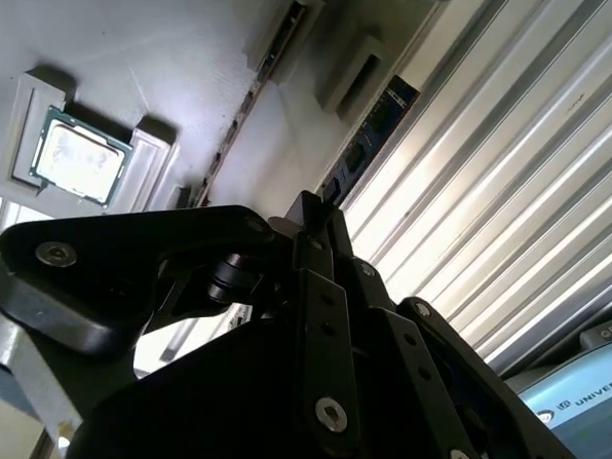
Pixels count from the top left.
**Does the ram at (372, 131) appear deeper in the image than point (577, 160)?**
No

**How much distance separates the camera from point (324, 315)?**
8.4 centimetres

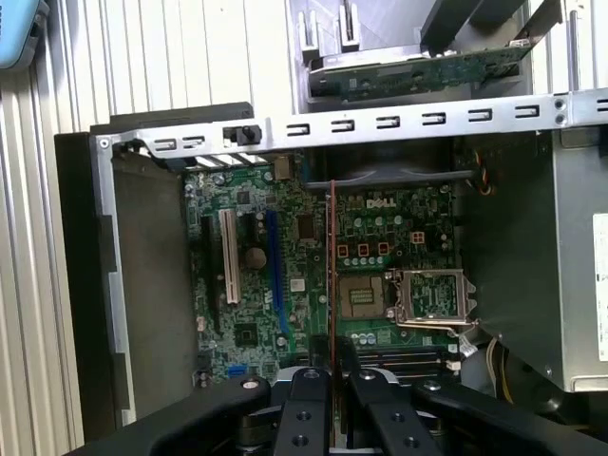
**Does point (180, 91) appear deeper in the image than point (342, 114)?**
Yes

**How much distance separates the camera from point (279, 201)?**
34.8 centimetres

